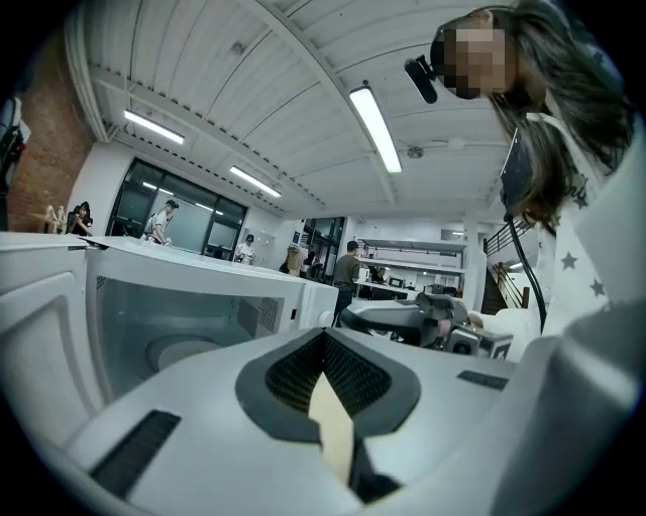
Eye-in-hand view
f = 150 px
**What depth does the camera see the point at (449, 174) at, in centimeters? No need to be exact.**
173 centimeters

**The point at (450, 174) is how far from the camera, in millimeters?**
1721 millimeters

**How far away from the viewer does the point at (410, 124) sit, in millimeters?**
1231 millimeters

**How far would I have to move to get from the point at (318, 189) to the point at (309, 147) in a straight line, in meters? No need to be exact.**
1.18 meters

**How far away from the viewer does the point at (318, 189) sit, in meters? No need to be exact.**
3.17 meters

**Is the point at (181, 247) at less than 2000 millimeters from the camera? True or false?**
False

